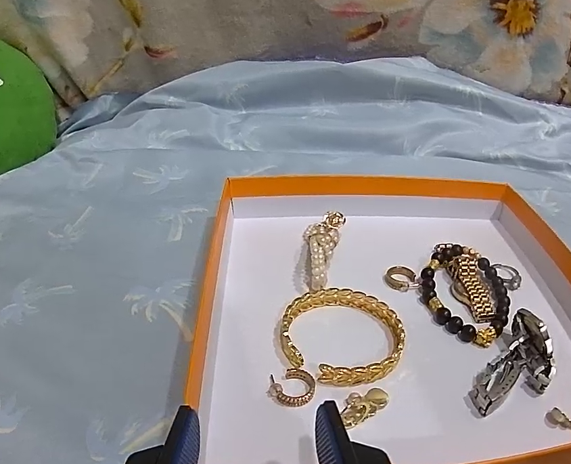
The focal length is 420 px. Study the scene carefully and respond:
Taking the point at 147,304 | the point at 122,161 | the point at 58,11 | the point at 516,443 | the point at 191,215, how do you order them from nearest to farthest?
the point at 516,443 → the point at 147,304 → the point at 191,215 → the point at 122,161 → the point at 58,11

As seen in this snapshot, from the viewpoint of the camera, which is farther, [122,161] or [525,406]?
[122,161]

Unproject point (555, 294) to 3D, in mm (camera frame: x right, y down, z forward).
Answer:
(168, 31, 216)

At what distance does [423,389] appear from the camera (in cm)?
16.4

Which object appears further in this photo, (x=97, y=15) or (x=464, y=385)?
(x=97, y=15)

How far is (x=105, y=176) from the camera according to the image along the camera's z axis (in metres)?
0.357

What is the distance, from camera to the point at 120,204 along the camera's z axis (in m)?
0.317

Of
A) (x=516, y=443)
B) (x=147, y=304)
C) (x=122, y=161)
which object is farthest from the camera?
(x=122, y=161)

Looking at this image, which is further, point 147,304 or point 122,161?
point 122,161

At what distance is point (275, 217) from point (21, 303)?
0.585 ft

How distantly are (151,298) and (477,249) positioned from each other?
209 millimetres

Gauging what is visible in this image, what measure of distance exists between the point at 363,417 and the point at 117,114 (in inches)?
19.46

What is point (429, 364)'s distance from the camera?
17.6 cm

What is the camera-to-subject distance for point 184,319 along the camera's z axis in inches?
8.01

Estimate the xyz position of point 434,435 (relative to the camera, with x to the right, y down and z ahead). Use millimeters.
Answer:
(62, 78, 144)

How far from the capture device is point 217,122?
436 millimetres

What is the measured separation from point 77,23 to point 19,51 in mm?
105

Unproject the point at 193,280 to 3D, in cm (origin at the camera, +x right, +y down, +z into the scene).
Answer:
(-5.3, 2.7, 23.2)

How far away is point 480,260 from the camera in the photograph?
0.234m

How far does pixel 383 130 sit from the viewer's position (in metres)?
0.410

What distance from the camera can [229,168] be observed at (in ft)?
1.217

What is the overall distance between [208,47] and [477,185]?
1.206 feet
